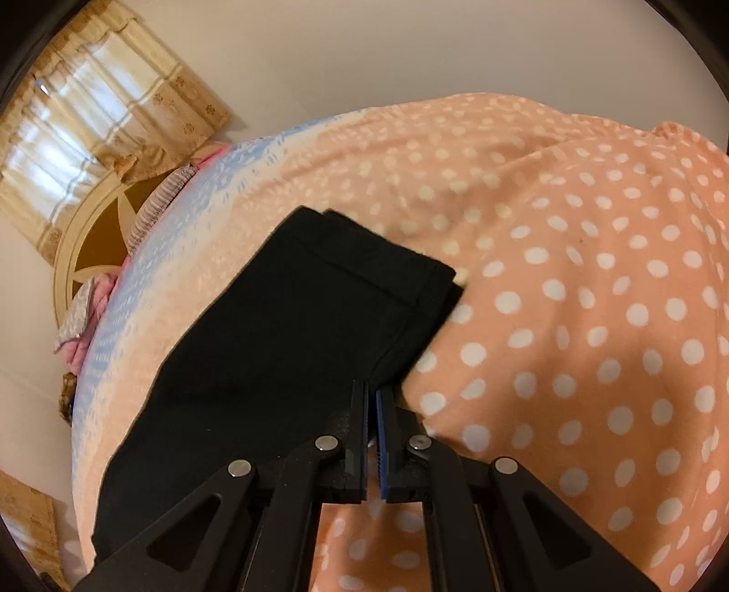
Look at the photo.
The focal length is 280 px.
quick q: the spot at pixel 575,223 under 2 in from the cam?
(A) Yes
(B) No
(B)

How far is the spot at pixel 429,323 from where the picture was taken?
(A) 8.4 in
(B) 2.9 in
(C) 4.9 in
(C)

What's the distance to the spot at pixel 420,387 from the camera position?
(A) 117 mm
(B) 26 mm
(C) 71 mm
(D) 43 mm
(A)

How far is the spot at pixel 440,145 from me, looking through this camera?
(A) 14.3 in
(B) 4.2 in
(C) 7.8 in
(C)

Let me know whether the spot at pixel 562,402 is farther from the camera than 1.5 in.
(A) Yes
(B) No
(A)

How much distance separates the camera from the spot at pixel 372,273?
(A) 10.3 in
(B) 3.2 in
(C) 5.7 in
(C)

